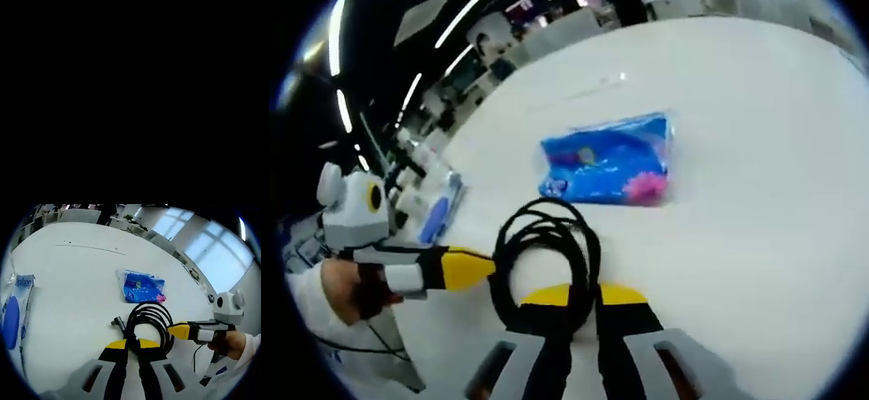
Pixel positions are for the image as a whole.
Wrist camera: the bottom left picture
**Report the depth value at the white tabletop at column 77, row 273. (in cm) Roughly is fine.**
16 centimeters

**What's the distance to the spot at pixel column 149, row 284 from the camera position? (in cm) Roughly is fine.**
23 centimeters

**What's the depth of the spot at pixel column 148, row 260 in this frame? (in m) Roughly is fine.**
0.38 meters

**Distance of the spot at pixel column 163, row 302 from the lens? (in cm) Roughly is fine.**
25 centimeters

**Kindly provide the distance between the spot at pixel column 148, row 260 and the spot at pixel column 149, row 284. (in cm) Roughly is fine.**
21 centimeters

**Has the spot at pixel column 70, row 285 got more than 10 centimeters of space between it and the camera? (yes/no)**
yes

